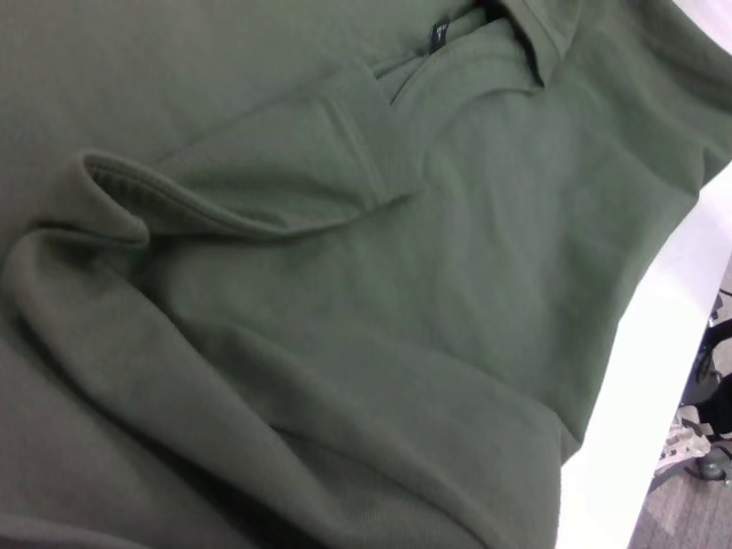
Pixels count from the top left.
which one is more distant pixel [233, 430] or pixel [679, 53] pixel [679, 53]
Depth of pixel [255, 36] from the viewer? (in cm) 29.6
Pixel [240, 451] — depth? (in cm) 21.6
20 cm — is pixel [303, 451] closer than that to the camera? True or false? False
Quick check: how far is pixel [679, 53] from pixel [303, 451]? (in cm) 38.3
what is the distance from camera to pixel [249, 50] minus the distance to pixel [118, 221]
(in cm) 7.3
